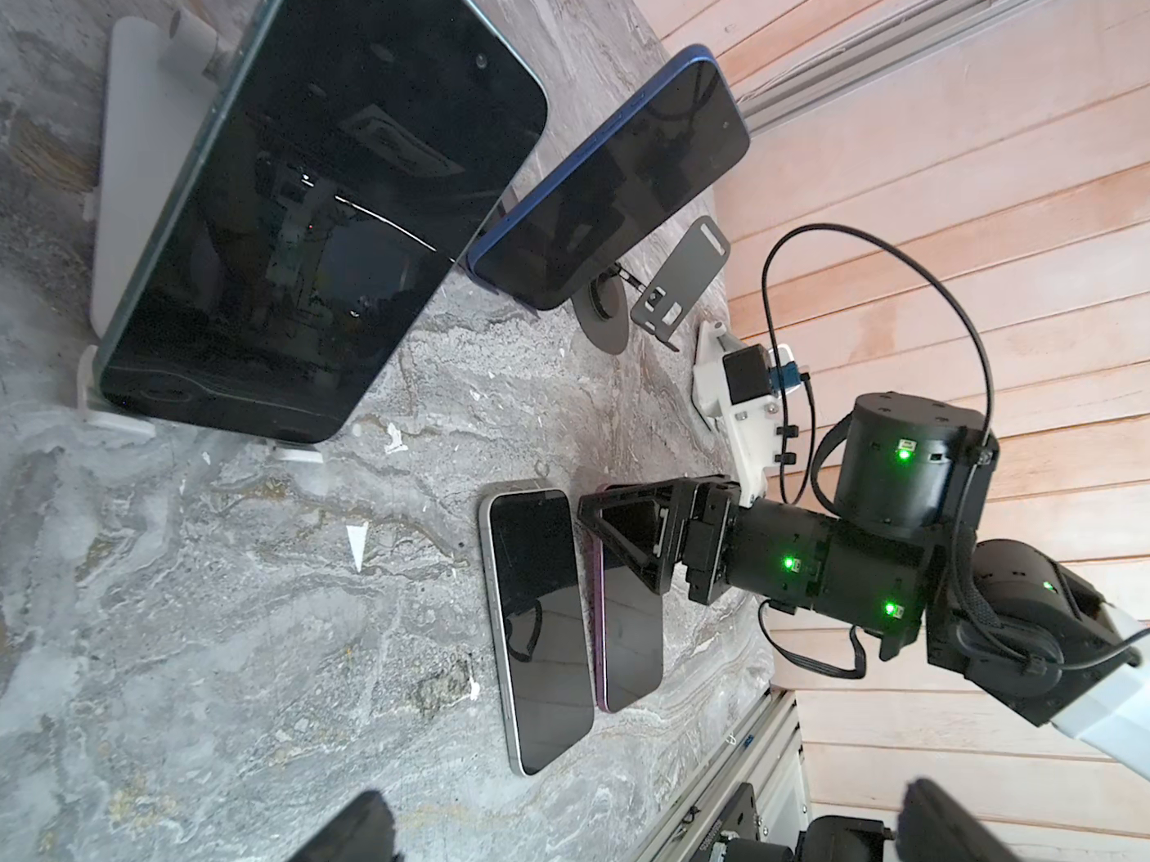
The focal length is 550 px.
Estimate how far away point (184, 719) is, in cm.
17.8
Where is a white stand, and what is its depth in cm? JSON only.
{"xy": [162, 91], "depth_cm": 18.7}
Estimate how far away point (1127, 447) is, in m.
0.592
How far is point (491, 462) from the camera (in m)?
0.312
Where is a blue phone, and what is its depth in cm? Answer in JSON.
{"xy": [674, 135], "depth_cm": 25.7}
